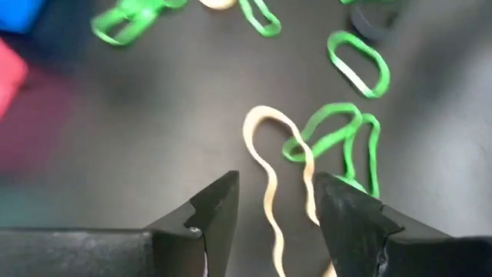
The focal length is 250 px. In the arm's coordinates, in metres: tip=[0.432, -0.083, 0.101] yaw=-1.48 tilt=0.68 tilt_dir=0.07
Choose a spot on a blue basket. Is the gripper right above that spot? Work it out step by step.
Blue basket: at (19, 23)
Where the gripper would land: (258, 204)
Offset right in the image ≈ -0.241 m
Offset up in the image ≈ 0.177 m
Image right, in the arm's axes = (cos(yaw), sin(yaw)) = (cos(-1.48), sin(-1.48)) = (0.091, -0.996)
Image up, in the arm's axes = (-sin(yaw), cos(yaw)) = (0.996, 0.091)
Move = offset right · image right + offset up · image up = -0.241 · (0.091, -0.996) + 0.177 · (0.996, 0.091) = (0.154, 0.256) m
New position = tip + move = (0.432, -0.083) + (0.154, 0.256) = (0.586, 0.173) m
Length of the move = √(0.154² + 0.256²) = 0.299 m
Lined up (within 0.02 m)? 0.299 ≥ 0.02, so no
